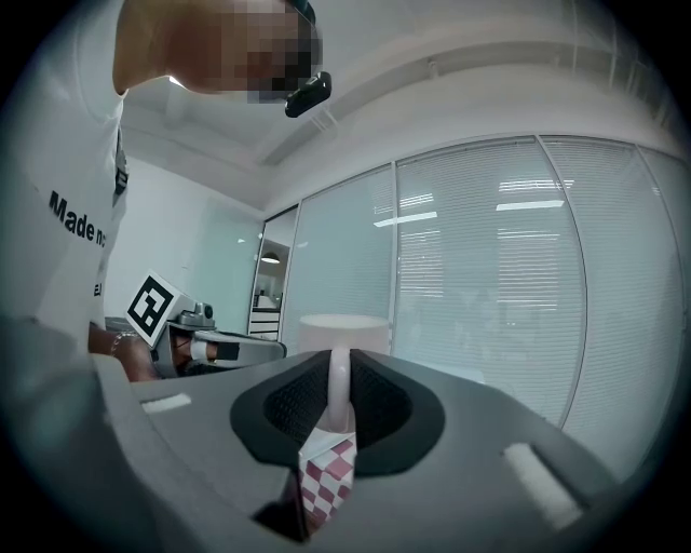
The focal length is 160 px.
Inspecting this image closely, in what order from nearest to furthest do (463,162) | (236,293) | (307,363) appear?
(307,363) → (463,162) → (236,293)

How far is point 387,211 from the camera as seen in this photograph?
3.838 feet

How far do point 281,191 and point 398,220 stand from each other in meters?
2.125

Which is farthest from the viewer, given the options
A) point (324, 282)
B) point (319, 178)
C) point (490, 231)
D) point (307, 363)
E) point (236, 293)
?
point (236, 293)

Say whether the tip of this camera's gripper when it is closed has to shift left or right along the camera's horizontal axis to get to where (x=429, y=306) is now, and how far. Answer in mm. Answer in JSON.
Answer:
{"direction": "right", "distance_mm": 499}

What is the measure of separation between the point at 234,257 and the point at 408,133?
274.6cm

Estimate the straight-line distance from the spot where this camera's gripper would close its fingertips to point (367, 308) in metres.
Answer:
1.054

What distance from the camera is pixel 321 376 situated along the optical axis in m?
0.096

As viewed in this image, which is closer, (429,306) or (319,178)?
(429,306)

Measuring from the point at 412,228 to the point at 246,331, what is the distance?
108.49 inches

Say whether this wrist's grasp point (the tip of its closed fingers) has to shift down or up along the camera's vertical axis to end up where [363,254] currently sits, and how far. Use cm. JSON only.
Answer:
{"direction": "up", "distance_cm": 20.8}

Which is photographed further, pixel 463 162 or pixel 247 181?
pixel 247 181

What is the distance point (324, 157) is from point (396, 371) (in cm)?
237.2

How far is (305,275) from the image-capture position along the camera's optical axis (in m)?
1.622

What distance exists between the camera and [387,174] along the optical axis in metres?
1.224

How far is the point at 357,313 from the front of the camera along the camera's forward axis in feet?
3.840

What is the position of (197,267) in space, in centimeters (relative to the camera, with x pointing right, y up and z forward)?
(-209.1, 10.1, 182.6)

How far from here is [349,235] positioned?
135.6cm

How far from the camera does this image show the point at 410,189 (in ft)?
3.554

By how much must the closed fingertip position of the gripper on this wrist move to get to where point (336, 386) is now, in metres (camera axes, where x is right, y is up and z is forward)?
(0.001, -0.023, -0.008)

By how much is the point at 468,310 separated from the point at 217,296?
2.865m

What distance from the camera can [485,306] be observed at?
0.704 m

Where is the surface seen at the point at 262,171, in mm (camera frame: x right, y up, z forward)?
(-1563, 1956, 2588)

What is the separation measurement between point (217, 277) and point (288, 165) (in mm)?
2162

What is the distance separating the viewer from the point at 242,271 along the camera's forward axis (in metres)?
2.343

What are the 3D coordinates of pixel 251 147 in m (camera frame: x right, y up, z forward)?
(-1.677, 2.258, 2.215)

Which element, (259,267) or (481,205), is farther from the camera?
(259,267)
